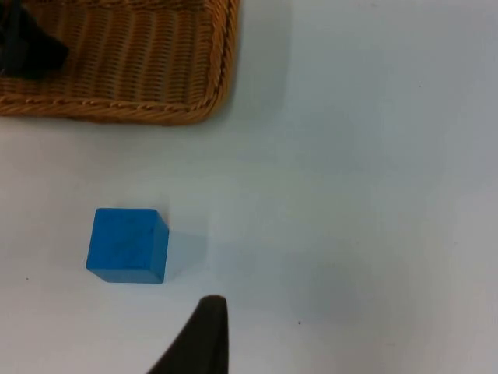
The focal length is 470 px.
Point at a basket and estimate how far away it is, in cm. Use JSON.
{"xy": [151, 61], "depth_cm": 47.8}
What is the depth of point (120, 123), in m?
0.468
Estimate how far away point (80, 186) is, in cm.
44.4
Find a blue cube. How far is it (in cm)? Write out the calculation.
Position in the image: (128, 243)
Edge pixels: (90, 245), (167, 246)
Size in pixels = sqrt((167 - 90)**2 + (246 - 245)**2) = 77 px
Real size ~ 6.4 cm
Distance from the camera = focal length * real size / size in pixels = 470 * 6.4 / 77 = 39.1 cm
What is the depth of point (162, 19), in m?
0.499
